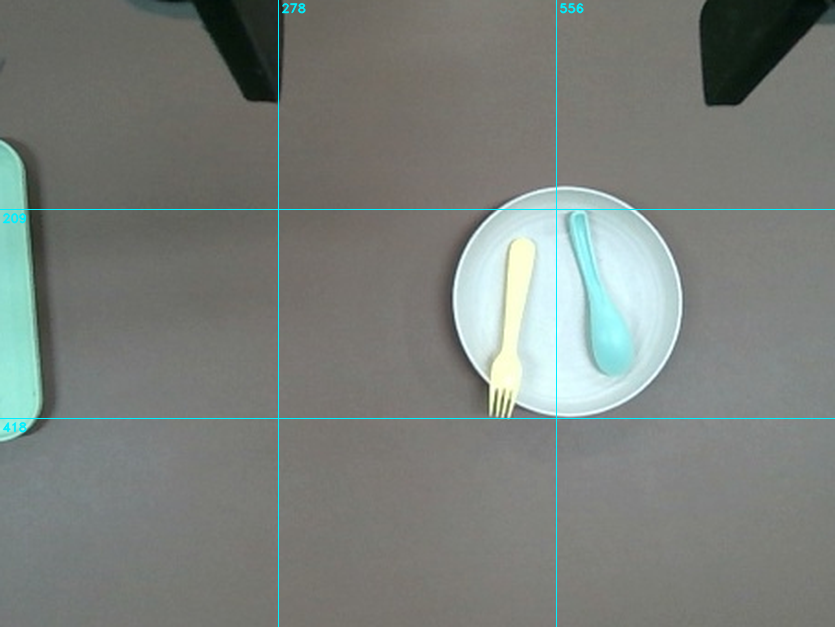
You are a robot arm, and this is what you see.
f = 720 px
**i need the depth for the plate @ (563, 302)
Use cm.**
approximately 63.2cm

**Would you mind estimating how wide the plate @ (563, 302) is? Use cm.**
approximately 19.9cm

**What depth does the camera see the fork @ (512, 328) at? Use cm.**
approximately 61.3cm

